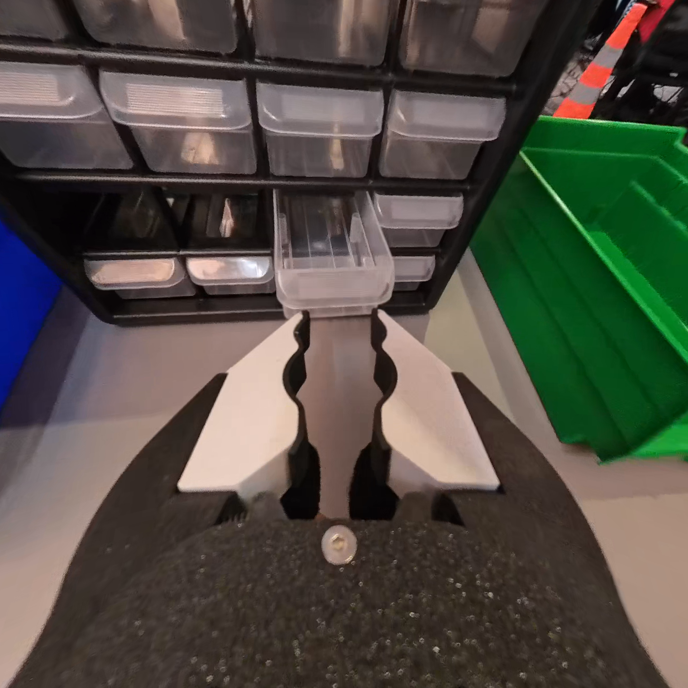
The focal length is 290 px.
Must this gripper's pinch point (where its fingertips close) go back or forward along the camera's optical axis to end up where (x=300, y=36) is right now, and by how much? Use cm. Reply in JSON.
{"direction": "back", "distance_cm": 4.0}

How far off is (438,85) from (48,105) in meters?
0.159

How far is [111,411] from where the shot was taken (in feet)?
0.628

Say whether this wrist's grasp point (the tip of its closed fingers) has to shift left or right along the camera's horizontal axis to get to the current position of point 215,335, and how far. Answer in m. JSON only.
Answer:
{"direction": "left", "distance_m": 0.102}

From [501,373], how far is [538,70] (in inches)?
7.31

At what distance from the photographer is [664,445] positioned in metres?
0.157

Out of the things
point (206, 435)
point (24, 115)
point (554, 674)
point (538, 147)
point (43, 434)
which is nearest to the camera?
point (554, 674)

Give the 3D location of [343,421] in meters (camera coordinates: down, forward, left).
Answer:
(0.055, 0.202, 0.001)

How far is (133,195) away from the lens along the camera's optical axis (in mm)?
194

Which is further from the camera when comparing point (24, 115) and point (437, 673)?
point (24, 115)

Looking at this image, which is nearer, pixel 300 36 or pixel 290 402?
pixel 290 402

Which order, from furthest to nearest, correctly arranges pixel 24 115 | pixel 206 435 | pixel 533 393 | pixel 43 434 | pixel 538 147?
1. pixel 538 147
2. pixel 533 393
3. pixel 43 434
4. pixel 24 115
5. pixel 206 435

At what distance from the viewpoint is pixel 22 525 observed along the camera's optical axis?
0.510 ft

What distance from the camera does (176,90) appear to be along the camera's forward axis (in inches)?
4.61

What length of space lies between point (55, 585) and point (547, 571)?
0.714 ft

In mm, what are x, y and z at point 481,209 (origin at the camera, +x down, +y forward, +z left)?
(-80, 172, -82)

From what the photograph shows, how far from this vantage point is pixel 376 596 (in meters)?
0.044

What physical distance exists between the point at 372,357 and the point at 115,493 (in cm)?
18.7

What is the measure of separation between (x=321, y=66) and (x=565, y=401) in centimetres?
23.8

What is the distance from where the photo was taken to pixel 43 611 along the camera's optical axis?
13.9 cm

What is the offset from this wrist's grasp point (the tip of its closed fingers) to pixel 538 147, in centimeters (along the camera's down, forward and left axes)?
(-18.4, 13.8, -19.6)

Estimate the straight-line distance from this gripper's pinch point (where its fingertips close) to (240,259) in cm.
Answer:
9.2

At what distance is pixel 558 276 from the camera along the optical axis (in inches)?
7.79

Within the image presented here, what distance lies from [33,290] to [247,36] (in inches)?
9.03

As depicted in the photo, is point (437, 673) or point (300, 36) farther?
point (300, 36)

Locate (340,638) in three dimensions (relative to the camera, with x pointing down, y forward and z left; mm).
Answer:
(41, 40, 1)

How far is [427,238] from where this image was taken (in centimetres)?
20.0
